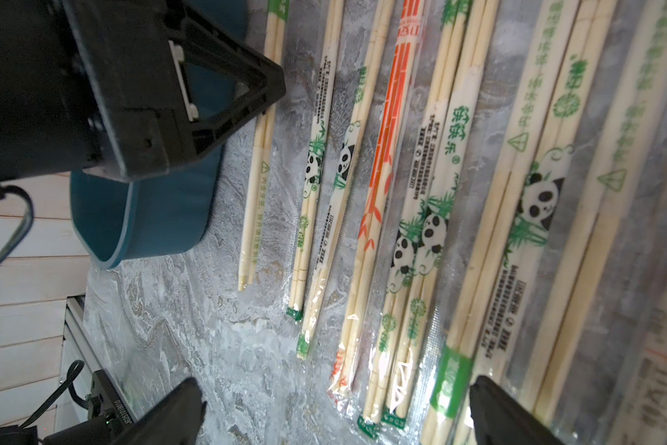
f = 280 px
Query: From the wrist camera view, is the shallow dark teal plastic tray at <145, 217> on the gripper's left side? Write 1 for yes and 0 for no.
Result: 1
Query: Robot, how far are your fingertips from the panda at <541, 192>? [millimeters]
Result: 100 mm in a straight line.
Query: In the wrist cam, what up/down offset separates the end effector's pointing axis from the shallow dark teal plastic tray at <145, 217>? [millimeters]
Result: 9 mm up.
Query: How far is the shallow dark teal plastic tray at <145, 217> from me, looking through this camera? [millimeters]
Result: It's about 198 mm away.
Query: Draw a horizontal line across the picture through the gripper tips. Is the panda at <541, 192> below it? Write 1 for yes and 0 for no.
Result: 0.
